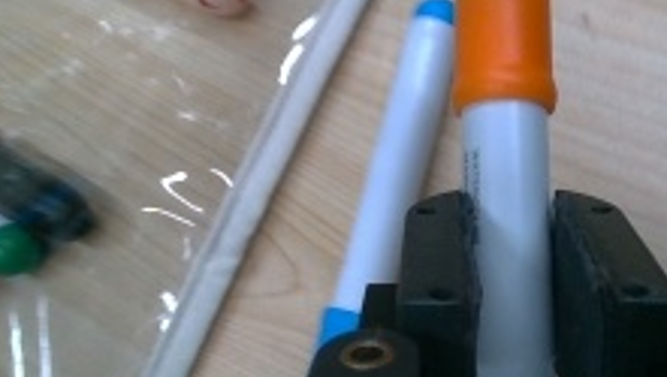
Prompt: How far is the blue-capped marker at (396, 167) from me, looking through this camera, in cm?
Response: 16.9 cm

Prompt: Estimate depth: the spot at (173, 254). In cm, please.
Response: 19.6 cm

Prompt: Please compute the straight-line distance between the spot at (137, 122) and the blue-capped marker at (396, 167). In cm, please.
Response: 8.7 cm

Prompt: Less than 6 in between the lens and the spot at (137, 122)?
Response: no

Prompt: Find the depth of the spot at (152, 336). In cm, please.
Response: 19.2 cm

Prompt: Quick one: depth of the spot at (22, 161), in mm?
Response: 207 mm

